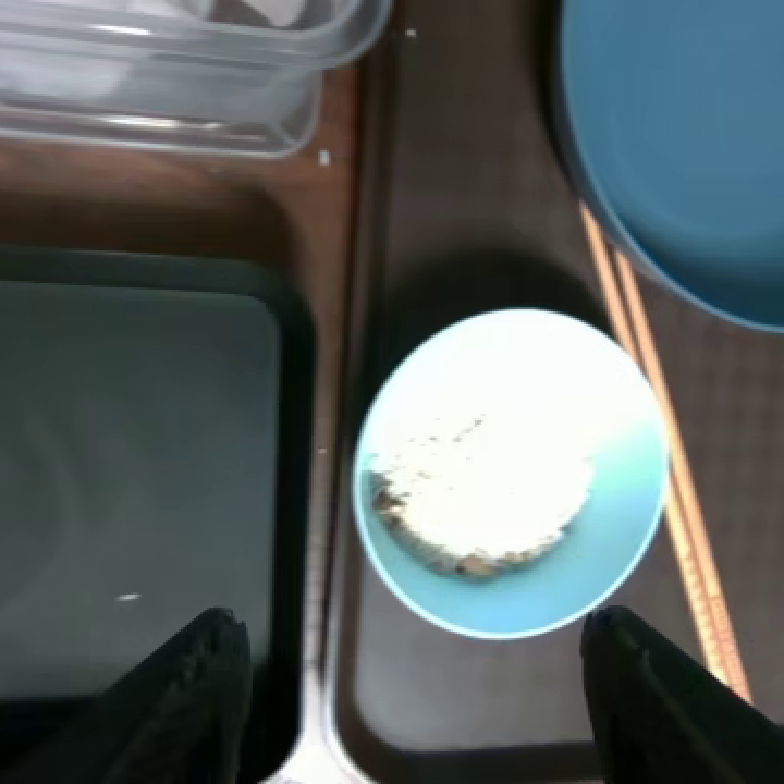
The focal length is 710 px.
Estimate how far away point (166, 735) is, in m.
0.07
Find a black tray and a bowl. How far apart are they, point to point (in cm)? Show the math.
Black tray: pixel (44, 395), depth ≈ 25.7 cm
Bowl: pixel (515, 358), depth ≈ 27.4 cm
Offset in the image plane ≈ 17.5 cm
Depth offset = 27.4 - 25.7 = 1.7 cm
Straight-line distance = √(offset in the image plane² + depth offset²) = √(17.5² + 1.7²) = 17.6 cm
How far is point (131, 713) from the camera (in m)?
0.07
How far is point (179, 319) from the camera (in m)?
0.27
